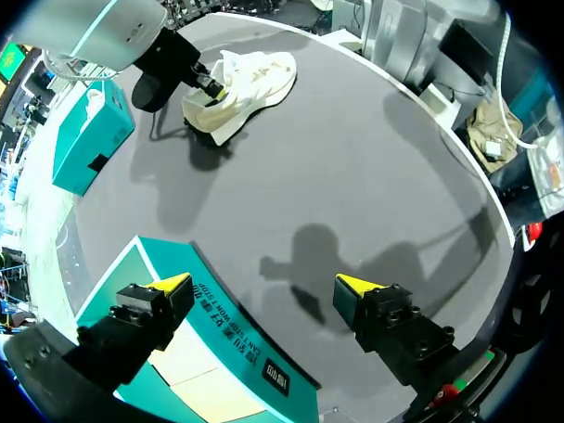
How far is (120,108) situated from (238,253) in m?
0.54

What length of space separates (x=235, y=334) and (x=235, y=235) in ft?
0.54

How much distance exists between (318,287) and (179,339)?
282mm

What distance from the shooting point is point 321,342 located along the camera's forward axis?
0.902 feet

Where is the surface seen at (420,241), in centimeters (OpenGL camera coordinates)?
(25.9, -5.7, -29.7)

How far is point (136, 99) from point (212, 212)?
0.768 ft

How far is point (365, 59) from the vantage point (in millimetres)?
414

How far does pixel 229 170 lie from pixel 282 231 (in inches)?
5.94

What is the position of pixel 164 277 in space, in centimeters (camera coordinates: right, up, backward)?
(-13.5, -7.8, -19.0)

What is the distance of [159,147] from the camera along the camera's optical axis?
1.259 ft

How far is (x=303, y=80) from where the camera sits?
0.39 metres

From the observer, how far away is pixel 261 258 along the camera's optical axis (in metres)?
0.32

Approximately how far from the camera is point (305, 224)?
321 millimetres

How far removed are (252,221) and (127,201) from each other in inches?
12.60

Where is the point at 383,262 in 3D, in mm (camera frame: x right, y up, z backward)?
(174, -88, -296)

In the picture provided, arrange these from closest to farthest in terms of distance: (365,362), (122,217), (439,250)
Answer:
(365,362) < (439,250) < (122,217)

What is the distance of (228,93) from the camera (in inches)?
11.46

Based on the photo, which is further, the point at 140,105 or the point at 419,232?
the point at 419,232

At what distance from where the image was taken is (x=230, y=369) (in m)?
0.15

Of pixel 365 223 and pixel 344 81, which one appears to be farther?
pixel 344 81

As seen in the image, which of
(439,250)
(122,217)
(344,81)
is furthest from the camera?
(344,81)

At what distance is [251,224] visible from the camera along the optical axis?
328 millimetres

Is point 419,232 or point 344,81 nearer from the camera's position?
point 419,232
